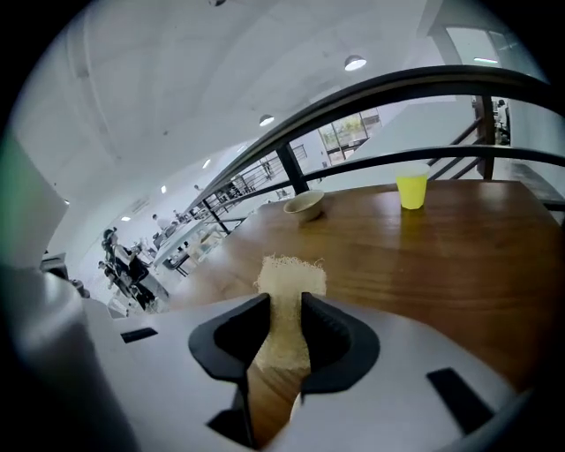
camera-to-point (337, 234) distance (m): 0.28
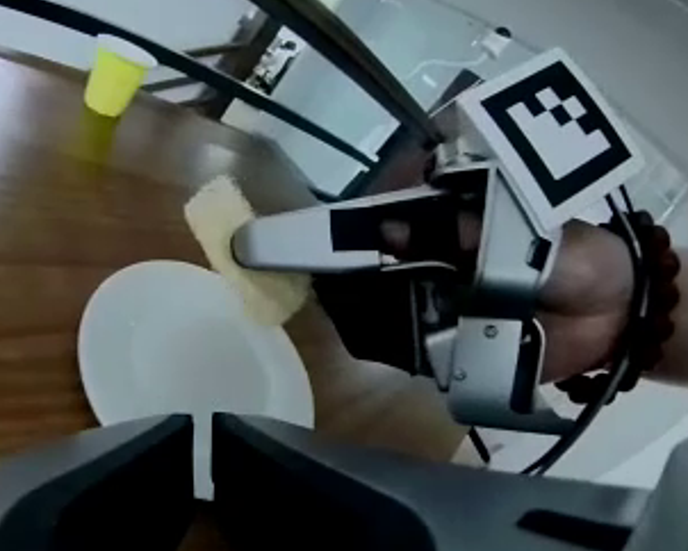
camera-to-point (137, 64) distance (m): 0.28
